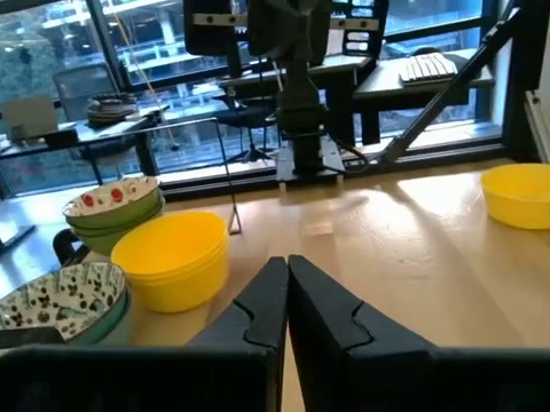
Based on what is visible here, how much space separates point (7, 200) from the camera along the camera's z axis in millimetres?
3367

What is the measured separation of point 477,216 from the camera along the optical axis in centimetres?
51.3

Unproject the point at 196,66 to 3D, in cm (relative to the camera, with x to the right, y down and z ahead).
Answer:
(-65.8, -116.1, 306.9)

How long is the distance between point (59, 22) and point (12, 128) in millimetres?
1364

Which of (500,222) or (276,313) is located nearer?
(276,313)

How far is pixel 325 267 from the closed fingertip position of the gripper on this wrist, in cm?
36.5

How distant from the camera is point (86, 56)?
2975 millimetres

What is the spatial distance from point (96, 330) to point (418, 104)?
0.956m

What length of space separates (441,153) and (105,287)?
0.602m

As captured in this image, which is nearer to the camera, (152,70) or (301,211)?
(301,211)

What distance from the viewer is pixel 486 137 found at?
0.706m

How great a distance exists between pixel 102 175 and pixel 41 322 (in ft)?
9.573

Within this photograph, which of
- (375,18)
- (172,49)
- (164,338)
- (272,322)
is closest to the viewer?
(272,322)

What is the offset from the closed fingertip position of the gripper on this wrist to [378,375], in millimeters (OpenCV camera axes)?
(9, 1, -63)

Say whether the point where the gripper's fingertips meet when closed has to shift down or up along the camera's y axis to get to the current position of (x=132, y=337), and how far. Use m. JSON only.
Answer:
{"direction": "down", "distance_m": 0.099}

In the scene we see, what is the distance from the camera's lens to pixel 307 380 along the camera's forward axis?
0.082 metres

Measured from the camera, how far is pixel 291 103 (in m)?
0.651

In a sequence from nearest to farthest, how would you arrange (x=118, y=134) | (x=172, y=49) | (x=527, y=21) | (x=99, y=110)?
(x=527, y=21) < (x=118, y=134) < (x=99, y=110) < (x=172, y=49)

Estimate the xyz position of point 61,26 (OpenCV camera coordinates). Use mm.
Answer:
(-1722, -1445, 2881)

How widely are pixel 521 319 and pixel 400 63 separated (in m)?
1.081

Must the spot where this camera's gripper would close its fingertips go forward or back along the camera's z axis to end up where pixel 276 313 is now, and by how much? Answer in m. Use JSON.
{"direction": "back", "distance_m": 0.040}

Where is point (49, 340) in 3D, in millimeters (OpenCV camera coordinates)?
(-95, 57, 150)

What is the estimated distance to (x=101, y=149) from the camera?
2.571 metres

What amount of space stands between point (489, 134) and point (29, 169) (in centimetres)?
360.1

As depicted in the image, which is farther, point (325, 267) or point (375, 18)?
point (325, 267)

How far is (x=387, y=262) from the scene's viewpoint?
0.455 meters

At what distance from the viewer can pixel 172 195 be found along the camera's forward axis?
2.376 ft
